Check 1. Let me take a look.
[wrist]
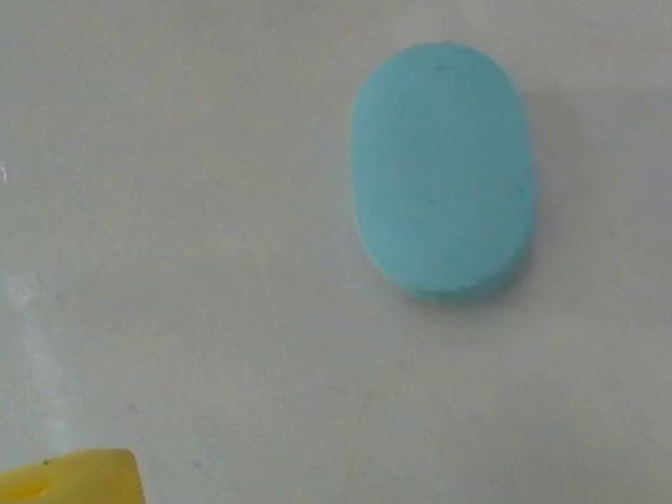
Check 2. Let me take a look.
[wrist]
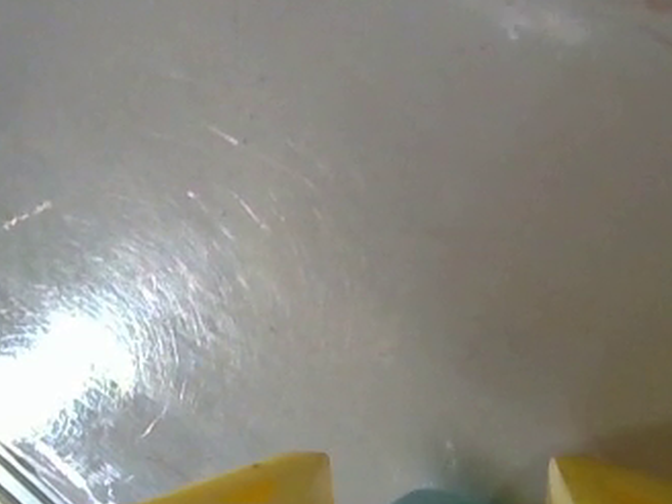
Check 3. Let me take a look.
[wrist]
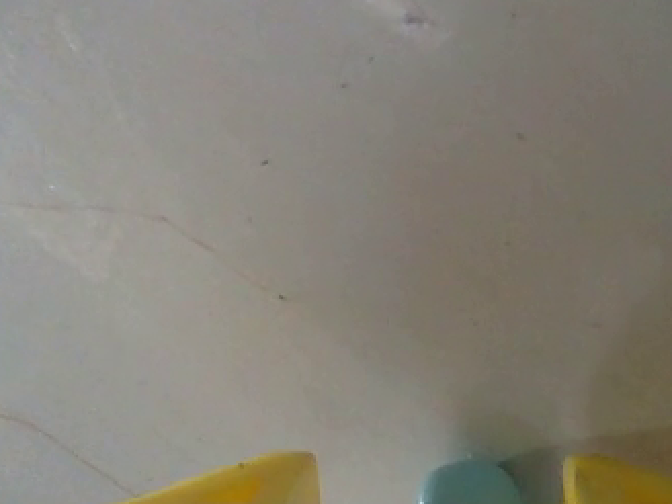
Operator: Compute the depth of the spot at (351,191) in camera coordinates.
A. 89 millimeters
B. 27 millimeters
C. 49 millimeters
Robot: A.
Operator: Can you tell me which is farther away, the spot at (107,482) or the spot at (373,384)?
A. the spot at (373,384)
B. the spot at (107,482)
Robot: B.
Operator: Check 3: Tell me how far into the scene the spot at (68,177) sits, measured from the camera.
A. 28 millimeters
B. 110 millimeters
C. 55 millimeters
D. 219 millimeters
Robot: B.
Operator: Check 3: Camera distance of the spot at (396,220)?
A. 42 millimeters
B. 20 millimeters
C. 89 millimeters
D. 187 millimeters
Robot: C.
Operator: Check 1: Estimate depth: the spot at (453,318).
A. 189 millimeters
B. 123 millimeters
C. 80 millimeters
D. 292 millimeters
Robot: A.
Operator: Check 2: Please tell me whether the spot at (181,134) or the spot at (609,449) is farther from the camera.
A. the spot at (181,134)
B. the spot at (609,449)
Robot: A.
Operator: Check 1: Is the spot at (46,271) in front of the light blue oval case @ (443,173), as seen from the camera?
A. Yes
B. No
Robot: B.
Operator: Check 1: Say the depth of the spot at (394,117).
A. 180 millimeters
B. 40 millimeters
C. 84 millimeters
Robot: A.
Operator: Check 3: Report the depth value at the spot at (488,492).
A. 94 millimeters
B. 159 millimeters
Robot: A.
